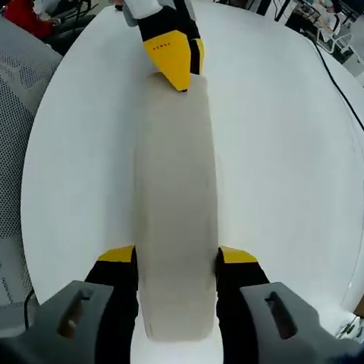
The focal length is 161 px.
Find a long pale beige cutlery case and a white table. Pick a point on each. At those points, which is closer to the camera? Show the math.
Long pale beige cutlery case: pixel (177, 174), depth: about 10.7 cm
White table: pixel (280, 152), depth: about 14.2 cm
Comparison: 10.7 < 14.2
Answer: long pale beige cutlery case
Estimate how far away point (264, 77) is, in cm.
15.9
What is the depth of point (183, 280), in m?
0.093
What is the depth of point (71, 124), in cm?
14.4
